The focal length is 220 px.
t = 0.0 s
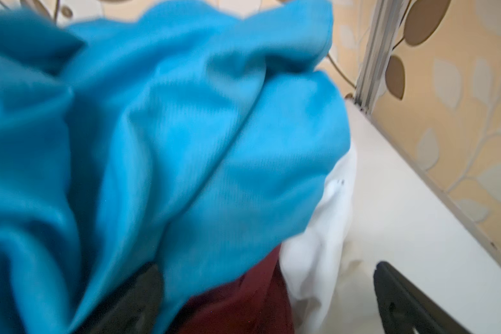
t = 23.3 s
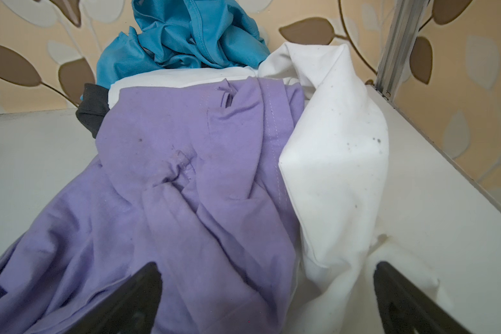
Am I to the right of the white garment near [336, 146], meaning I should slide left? No.
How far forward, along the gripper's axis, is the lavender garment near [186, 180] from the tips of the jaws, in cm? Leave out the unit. 8.1
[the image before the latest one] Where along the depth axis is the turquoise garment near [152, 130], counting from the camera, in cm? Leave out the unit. 9.1
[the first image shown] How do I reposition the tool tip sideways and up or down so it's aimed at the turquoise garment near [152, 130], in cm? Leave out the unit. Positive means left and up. [4.6, 5.4]
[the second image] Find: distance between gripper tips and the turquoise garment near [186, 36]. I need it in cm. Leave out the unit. 30.8
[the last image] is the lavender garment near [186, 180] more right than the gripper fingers No.
